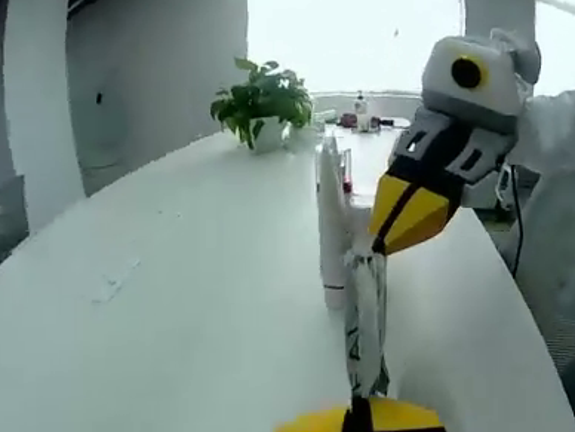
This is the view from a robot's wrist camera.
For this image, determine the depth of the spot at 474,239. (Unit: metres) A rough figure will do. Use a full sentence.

The camera is separated from the spot at 474,239 by 0.43 metres.

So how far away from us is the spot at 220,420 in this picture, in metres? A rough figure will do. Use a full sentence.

Seen from the camera, the spot at 220,420 lies at a depth of 0.22 metres.

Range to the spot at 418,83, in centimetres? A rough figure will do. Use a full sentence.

The distance from the camera to the spot at 418,83 is 220 centimetres.

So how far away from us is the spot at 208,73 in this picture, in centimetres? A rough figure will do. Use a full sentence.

The camera is separated from the spot at 208,73 by 250 centimetres.

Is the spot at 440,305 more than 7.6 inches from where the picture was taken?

yes

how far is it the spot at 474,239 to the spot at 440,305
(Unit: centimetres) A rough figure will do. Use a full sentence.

From the spot at 474,239 to the spot at 440,305 it is 18 centimetres.

